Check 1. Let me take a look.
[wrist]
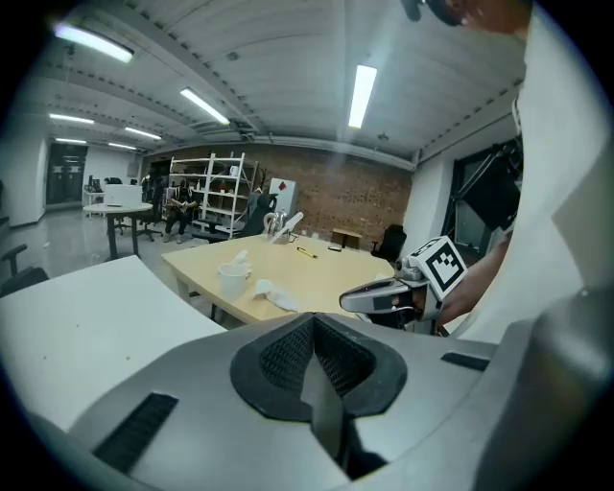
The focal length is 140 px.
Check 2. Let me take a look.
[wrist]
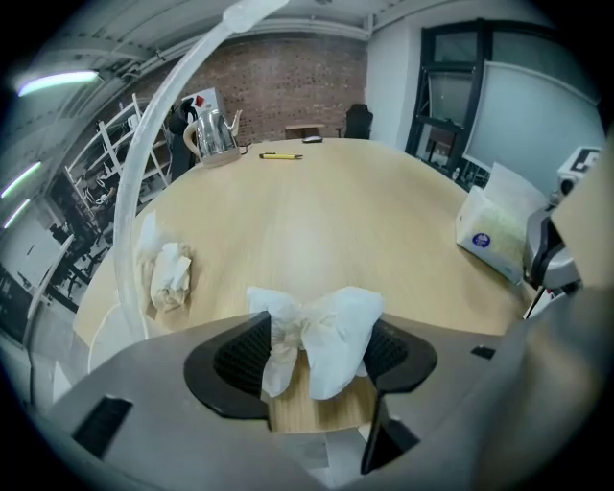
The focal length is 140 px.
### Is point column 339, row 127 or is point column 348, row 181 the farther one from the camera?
point column 339, row 127

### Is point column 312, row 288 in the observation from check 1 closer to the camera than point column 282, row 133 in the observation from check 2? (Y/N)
Y

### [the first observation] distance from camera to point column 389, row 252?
10.3 feet

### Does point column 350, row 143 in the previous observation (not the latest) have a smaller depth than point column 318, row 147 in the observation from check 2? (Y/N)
N

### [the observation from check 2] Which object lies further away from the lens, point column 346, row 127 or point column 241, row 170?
point column 346, row 127

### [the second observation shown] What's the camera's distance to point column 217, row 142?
1.3 feet

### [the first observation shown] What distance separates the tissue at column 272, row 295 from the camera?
1.3 feet

